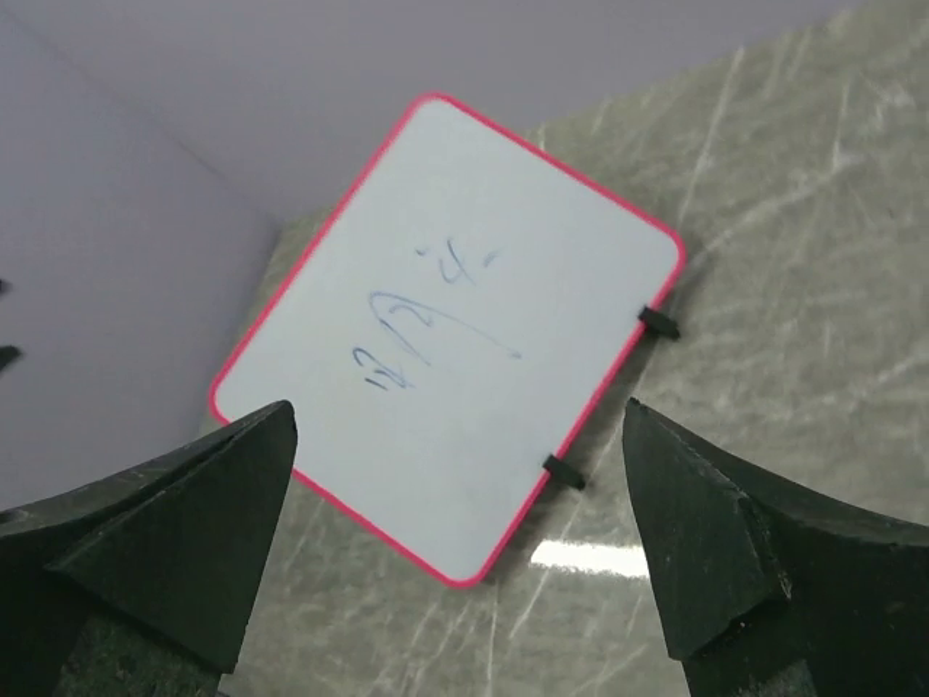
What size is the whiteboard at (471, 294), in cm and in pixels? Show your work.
True size ≈ 34.7 cm
Edge pixels: (333, 502), (558, 164)
Size in the image = √((558 − 333)² + (502 − 164)²) = 406 px
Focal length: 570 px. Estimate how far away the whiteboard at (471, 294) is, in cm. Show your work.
Distance from the camera = focal length × true size ÷ size in the image = 570 × 34.7 ÷ 406 = 48.7 cm
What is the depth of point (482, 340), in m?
0.48
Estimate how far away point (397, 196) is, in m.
0.50
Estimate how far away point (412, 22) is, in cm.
66.1
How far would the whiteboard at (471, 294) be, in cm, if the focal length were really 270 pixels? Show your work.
Distance from the camera = focal length × true size ÷ size in the image = 270 × 34.7 ÷ 406 = 23.1 cm
